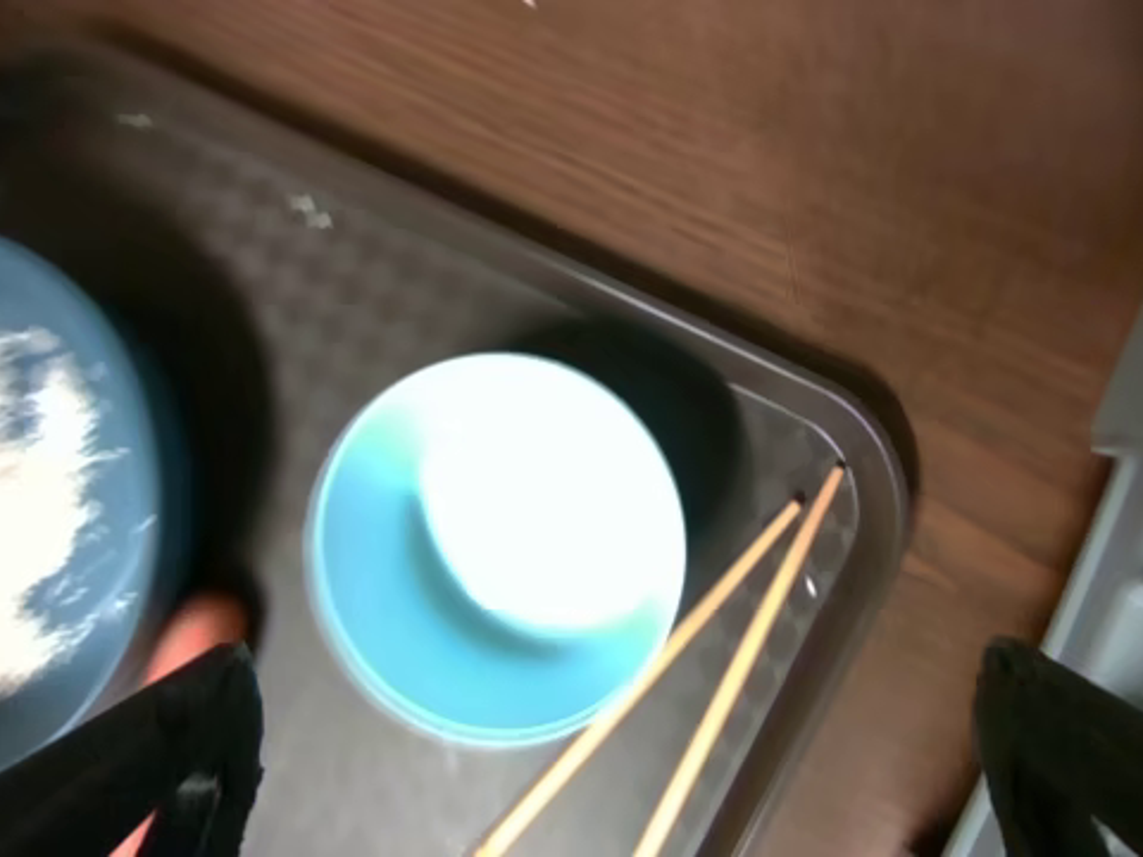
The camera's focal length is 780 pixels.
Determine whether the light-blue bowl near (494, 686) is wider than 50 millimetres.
Yes
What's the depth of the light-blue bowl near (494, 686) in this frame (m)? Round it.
Approximately 0.26 metres
